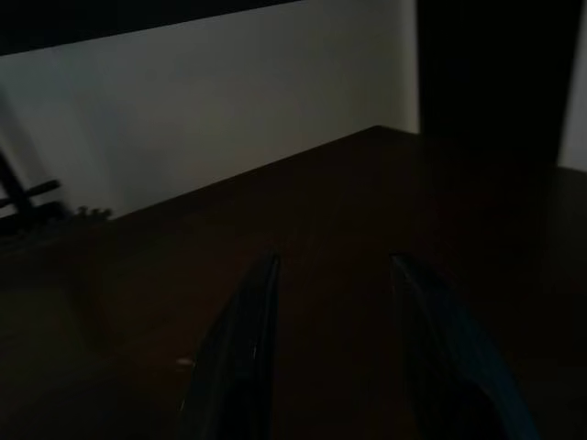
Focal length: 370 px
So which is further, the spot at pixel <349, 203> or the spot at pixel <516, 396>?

the spot at pixel <349, 203>

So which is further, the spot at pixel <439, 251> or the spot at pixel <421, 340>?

the spot at pixel <439, 251>

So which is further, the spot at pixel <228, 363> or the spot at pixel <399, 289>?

the spot at pixel <399, 289>

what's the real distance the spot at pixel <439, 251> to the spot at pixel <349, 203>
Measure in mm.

about 159 millimeters

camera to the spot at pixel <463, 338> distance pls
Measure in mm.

about 71 millimeters

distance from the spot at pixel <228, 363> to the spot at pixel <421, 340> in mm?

about 41 millimeters

